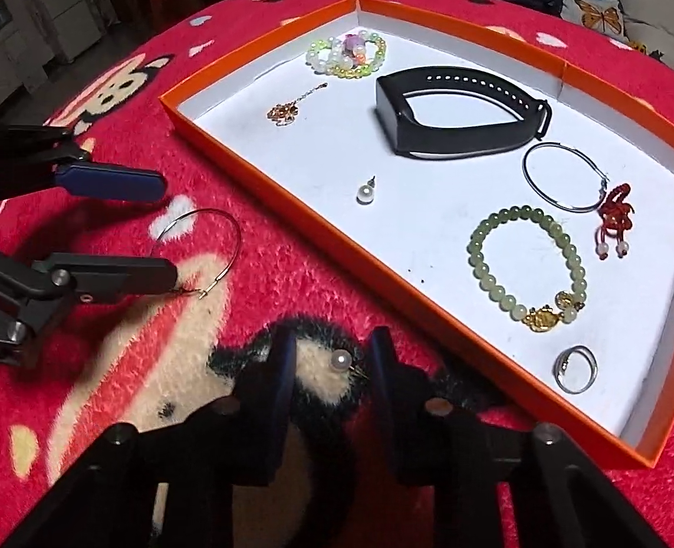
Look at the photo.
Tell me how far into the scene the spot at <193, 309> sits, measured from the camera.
147 mm

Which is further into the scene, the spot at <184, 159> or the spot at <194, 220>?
the spot at <184, 159>

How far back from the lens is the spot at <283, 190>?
132 mm

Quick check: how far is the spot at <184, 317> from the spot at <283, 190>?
69 mm

